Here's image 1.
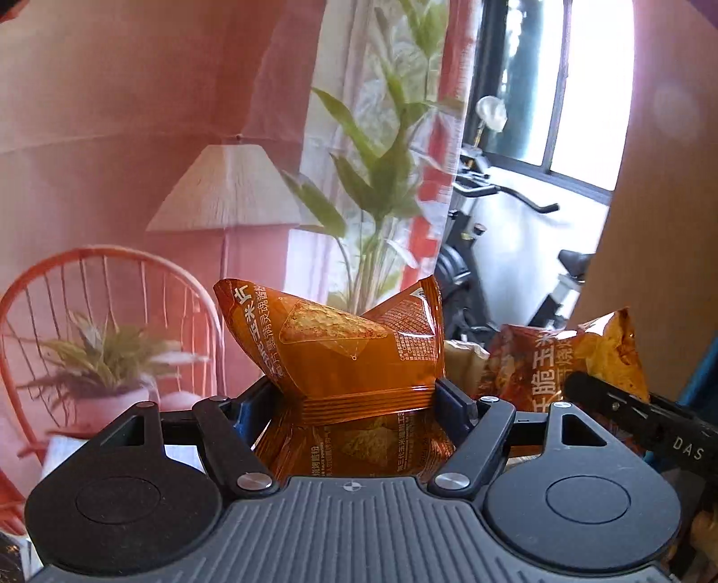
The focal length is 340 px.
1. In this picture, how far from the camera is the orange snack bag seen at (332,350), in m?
About 0.117 m
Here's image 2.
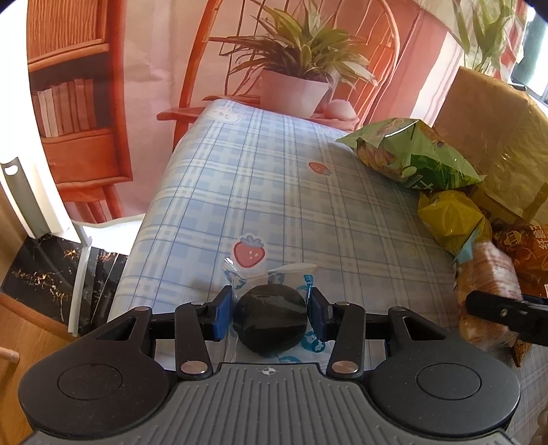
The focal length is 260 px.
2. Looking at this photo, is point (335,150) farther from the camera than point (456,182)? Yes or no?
Yes
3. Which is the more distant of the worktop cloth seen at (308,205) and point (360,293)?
The worktop cloth seen at (308,205)
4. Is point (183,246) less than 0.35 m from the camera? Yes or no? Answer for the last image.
Yes
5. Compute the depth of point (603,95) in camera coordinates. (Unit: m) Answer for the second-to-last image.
About 0.951 m
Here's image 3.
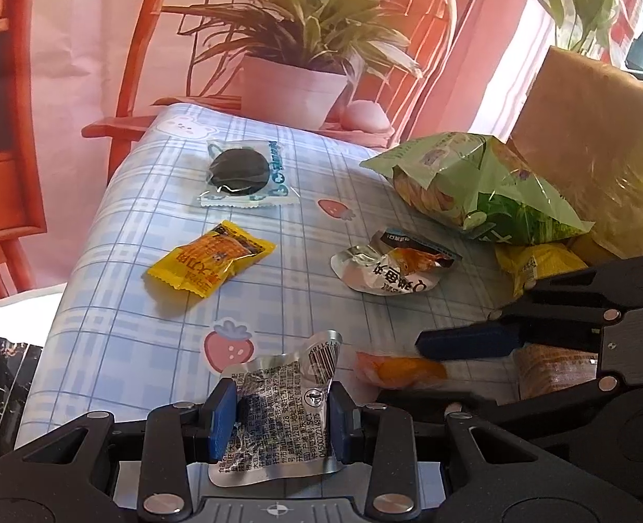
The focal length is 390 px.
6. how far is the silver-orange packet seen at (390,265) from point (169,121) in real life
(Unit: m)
About 0.260 m
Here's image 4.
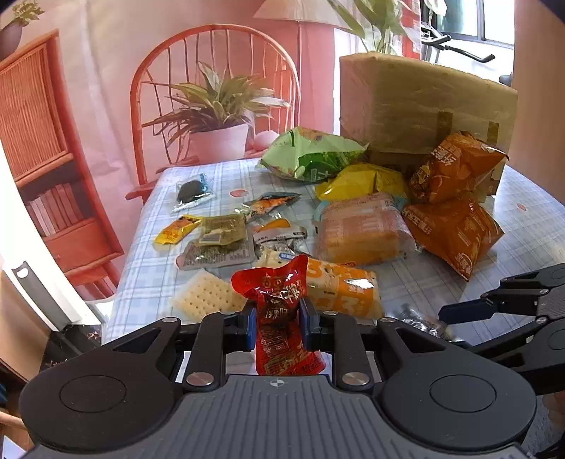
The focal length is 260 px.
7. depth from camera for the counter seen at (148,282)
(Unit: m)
About 0.270 m
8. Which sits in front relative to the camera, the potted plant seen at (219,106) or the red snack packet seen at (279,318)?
The red snack packet
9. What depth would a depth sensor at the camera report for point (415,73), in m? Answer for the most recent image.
About 0.267 m
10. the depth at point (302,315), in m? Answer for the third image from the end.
About 0.131 m
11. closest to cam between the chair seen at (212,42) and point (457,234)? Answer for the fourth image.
Point (457,234)
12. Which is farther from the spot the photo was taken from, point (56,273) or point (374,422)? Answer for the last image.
Point (56,273)
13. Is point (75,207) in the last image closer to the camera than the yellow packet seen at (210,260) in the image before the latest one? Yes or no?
No
